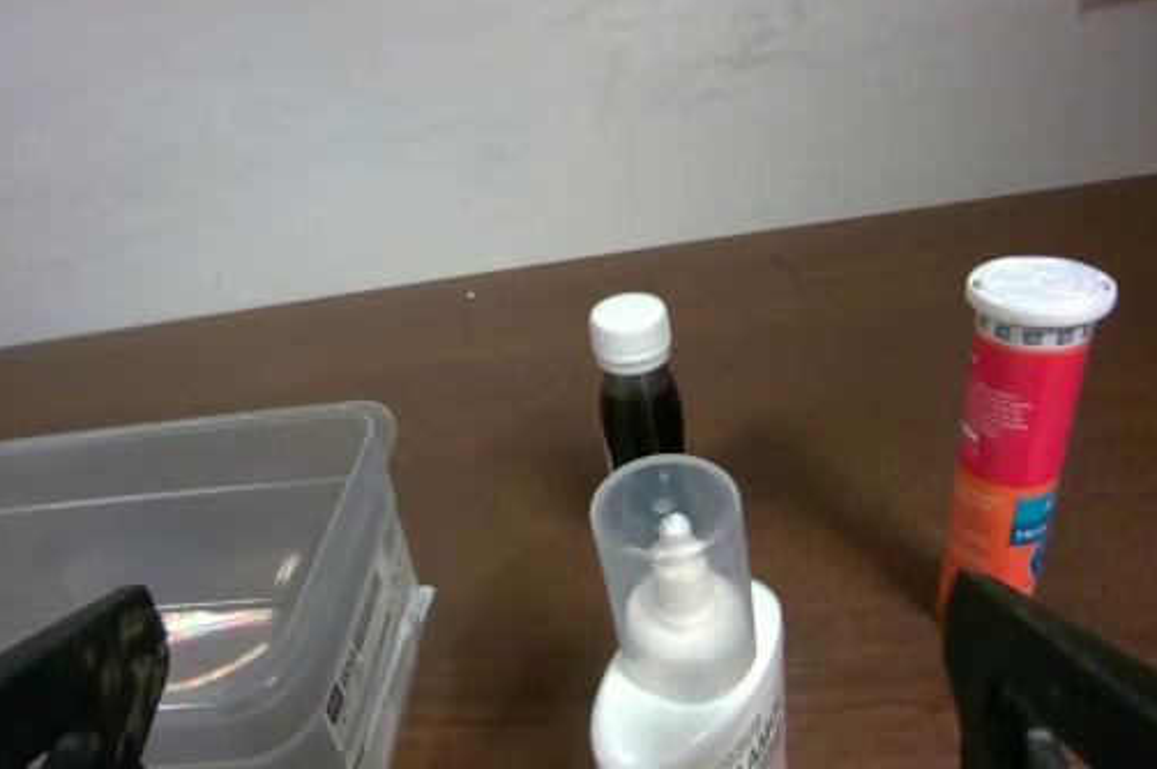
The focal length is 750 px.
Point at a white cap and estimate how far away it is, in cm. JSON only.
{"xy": [630, 316], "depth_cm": 28.7}
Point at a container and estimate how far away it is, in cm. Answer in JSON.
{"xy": [231, 512], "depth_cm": 32.0}
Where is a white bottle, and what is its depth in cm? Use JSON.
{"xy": [692, 703], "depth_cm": 16.3}
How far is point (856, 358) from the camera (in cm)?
42.6
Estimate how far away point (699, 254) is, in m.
0.590
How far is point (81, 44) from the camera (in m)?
0.572
